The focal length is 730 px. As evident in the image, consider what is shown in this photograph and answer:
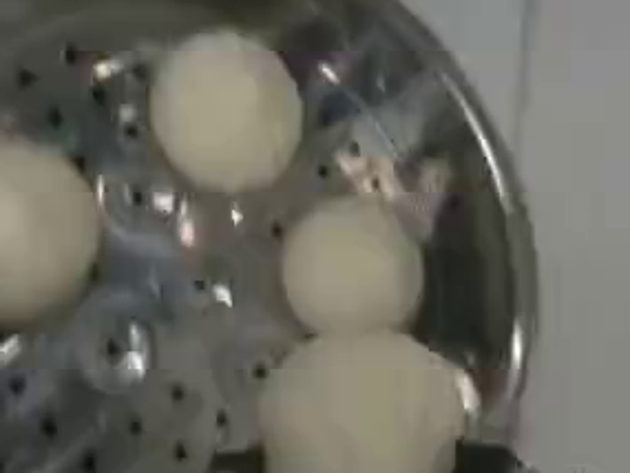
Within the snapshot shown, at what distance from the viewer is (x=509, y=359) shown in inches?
12.96

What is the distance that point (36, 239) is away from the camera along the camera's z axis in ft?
0.923

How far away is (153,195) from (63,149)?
4.5 cm

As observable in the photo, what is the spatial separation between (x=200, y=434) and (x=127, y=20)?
0.200 metres

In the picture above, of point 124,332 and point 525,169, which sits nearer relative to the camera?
point 124,332

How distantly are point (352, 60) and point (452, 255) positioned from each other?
111 mm

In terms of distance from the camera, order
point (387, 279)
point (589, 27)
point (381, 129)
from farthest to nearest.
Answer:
point (589, 27), point (381, 129), point (387, 279)

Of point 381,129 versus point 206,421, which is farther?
point 381,129

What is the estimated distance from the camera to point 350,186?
39.5cm

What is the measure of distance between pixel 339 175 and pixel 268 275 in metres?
0.069

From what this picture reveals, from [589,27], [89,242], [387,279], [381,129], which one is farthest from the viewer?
[589,27]

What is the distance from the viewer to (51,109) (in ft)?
1.109

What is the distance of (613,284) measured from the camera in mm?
506

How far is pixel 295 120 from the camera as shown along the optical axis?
0.352m

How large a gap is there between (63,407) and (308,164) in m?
0.172

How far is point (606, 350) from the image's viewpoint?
1.611 ft

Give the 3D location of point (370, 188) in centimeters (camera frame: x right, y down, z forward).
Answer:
(3.0, -2.5, 39.6)

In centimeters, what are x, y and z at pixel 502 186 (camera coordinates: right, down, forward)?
(9.1, -2.3, 35.4)

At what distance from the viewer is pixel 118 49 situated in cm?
35.9

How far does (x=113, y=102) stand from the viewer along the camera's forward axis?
0.352 meters

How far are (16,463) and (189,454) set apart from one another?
7.3 centimetres

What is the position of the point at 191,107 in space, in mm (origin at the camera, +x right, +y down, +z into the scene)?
(-55, -56, 331)
